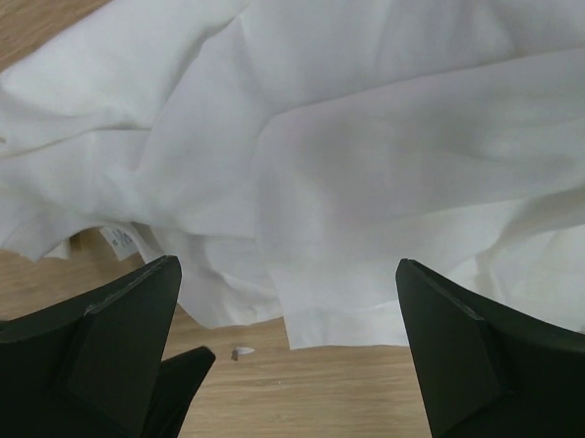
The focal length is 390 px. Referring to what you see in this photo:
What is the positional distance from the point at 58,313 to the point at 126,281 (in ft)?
0.082

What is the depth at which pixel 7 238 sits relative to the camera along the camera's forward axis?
288 millimetres

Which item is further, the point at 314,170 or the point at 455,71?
the point at 314,170

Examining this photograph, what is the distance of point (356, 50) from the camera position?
0.669ft

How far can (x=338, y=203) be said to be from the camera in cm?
22.9

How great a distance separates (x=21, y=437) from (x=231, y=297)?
8.32 inches

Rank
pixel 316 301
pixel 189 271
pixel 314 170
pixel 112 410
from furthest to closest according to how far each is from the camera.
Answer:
pixel 189 271 > pixel 316 301 > pixel 314 170 > pixel 112 410

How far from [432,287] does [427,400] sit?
3.5 cm

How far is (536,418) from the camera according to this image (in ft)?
0.217

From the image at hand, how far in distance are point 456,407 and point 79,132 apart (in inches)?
11.02

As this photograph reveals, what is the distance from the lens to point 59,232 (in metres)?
0.283

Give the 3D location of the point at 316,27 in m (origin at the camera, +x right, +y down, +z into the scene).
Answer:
(0.013, -0.103, 0.206)

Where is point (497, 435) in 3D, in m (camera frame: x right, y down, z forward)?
(0.042, 0.045, 0.078)

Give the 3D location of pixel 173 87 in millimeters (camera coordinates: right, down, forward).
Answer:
(-75, -83, 241)

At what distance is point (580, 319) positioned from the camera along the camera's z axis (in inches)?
8.32

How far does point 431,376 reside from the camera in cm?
11.2

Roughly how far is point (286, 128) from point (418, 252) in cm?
10.6

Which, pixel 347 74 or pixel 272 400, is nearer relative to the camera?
pixel 347 74

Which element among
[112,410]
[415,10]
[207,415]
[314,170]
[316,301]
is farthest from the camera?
[207,415]

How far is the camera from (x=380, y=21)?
0.196 meters

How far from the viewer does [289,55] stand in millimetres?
215

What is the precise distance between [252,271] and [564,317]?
0.614ft

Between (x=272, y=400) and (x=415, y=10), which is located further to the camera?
(x=272, y=400)
